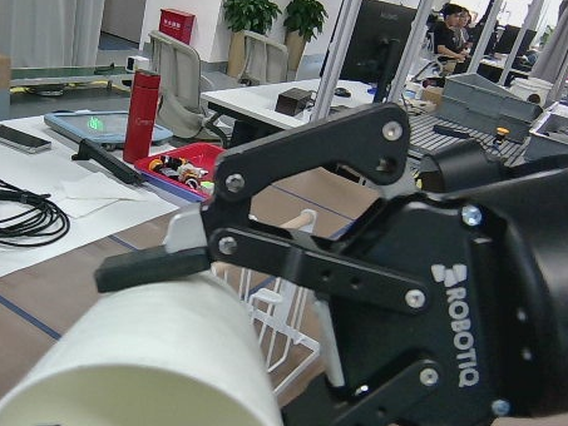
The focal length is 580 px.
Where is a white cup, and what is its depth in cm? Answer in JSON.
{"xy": [154, 387], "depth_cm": 15.7}
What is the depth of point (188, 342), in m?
0.136
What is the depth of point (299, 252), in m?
0.171
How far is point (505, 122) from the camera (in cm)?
220.0
